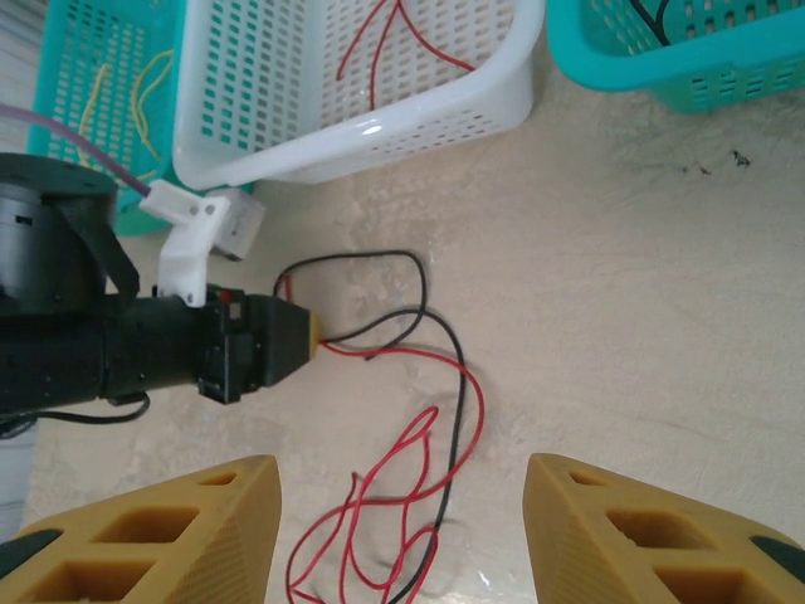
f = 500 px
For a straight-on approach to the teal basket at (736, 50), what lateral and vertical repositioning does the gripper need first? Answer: right: 112 millimetres, up: 73 millimetres
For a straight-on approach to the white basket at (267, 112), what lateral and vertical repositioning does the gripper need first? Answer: left: 112 millimetres, up: 28 millimetres
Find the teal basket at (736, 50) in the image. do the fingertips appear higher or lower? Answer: lower
